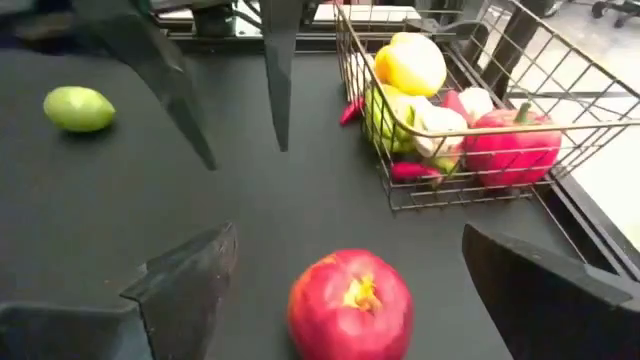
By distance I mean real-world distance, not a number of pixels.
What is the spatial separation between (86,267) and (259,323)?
0.15 meters

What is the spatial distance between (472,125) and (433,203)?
3.91 inches

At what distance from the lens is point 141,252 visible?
275 millimetres

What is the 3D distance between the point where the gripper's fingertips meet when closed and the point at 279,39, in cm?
9.9

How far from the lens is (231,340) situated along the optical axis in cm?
23.8

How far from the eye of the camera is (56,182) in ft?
1.03

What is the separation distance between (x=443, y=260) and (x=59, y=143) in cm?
41.3

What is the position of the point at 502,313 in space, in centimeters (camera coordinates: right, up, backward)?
(4.9, -3.6, -8.7)

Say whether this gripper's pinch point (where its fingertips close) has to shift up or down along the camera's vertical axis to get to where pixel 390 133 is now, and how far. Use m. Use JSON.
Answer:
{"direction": "up", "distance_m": 0.067}

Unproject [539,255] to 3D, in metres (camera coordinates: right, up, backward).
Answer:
(0.056, -0.019, -0.084)

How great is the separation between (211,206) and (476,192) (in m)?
0.28

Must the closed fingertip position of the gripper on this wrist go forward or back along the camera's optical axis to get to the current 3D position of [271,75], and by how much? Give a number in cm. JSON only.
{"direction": "forward", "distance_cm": 4.6}

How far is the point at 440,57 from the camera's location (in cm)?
38.7

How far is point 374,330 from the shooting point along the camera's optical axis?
0.17 metres

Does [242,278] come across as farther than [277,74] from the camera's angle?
Yes

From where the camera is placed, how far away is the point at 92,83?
0.42 metres

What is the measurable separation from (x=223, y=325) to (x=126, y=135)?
248 mm

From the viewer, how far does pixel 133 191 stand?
315mm

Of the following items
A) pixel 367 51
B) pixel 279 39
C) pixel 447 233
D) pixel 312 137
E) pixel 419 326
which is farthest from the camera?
pixel 367 51

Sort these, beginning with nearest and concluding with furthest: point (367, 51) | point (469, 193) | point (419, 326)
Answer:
point (419, 326) → point (469, 193) → point (367, 51)

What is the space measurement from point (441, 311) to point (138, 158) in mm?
330

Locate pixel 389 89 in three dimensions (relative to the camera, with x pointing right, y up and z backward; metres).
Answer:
(0.077, 0.105, -0.372)

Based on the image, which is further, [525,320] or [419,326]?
[419,326]

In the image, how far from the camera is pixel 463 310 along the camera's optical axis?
0.877 ft

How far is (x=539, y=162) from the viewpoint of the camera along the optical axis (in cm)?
29.9

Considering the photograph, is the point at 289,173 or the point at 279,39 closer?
the point at 279,39

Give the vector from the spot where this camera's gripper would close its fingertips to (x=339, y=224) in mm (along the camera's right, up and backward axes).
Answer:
(6, -23, -203)
